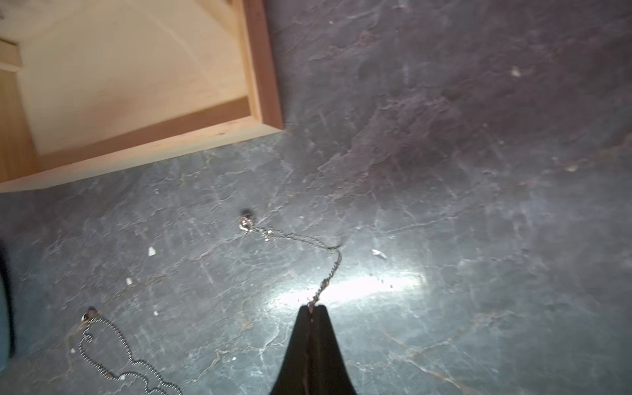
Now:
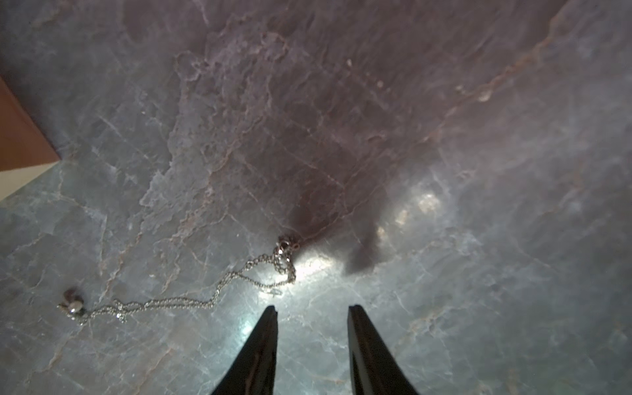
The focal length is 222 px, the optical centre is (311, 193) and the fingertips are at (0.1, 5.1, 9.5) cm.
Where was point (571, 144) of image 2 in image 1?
[631, 217]
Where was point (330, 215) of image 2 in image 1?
[440, 213]
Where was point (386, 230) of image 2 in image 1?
[477, 236]
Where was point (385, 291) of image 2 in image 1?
[463, 282]
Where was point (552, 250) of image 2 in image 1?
[603, 292]
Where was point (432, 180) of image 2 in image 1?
[520, 211]
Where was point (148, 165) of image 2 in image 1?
[334, 148]
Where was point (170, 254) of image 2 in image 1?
[321, 206]
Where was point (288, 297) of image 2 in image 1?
[388, 262]
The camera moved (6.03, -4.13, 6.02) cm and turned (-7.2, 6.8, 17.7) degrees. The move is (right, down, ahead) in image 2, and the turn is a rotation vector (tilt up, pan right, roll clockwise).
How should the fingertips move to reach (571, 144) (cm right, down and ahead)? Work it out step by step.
In image 1: (631, 217)
Lens distortion: small, but non-square pixels can throw off triangulation
Estimated depth ≈ 9.0 cm
Right of the camera ≈ 10.5 cm
Down from the camera ≈ -1.8 cm
Offset = (right, down, depth) - fingertips = (10.5, -1.8, 9.0) - (0.1, 5.1, 9.5) = (10.4, -6.9, -0.5) cm
Between the fingers? no
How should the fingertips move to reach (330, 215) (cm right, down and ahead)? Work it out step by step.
In image 1: (440, 213)
Lens distortion: small
Without the rotation = (440, 213) rotated by (7.2, -6.8, -17.7) degrees = (404, 151)
Shift in x = 404 - 330 = 74 px
Pixels from centre = 404 - 311 = 93 px
Depth = (focal length * move right - pixels from centre * move ahead) / shift = (222 * 6.03 - 93 * 6.02) / 74 = (1338.66 - 559.86) / 74 = 778.8 / 74 = 10.5 cm
Right of the camera = (x - centre x) * depth / focal length = (330 - 311) * 10.5 / 222 = 0.9 cm
Down from the camera = (y - centre y) * depth / focal length = (215 - 193) * 10.5 / 222 = 1.0 cm
Offset = (right, down, depth) - fingertips = (0.9, 1.0, 10.5) - (0.1, 5.1, 9.5) = (0.8, -4.1, 1.0) cm
Between the fingers? no
